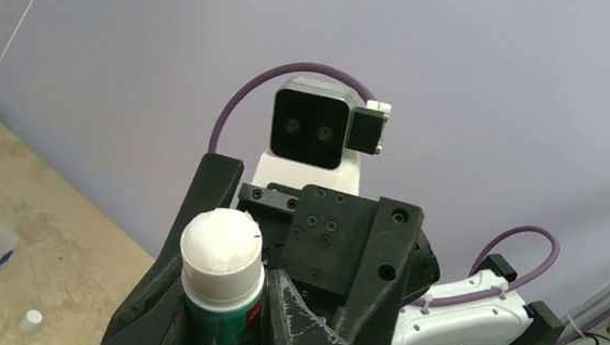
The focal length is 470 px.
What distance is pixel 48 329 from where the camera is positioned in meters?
0.561

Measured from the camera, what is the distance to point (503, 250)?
77.2 centimetres

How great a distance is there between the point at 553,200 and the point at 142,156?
68.0cm

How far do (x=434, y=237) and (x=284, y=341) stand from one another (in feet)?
2.403

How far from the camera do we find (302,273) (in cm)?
22.5

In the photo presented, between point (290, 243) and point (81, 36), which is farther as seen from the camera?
point (81, 36)

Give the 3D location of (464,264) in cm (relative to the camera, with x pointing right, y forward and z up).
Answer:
(26.0, 78.5, -15.2)

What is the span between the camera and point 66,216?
74.0cm

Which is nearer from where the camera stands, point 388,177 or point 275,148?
point 275,148

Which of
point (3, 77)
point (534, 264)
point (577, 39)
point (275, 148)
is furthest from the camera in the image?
point (3, 77)

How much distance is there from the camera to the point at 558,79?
0.706 metres

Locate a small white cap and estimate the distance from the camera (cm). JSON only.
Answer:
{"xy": [32, 318], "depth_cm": 53.4}

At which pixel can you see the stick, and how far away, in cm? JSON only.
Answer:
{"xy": [225, 310], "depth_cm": 10.5}

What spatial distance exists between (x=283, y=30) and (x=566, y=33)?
1.311ft

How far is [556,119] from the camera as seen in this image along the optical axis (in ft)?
2.361

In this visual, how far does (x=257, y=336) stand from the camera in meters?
0.119

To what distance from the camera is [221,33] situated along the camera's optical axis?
29.72 inches

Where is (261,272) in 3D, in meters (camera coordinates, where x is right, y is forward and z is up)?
(-0.011, 0.110, -0.024)

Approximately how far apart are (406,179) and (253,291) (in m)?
0.684
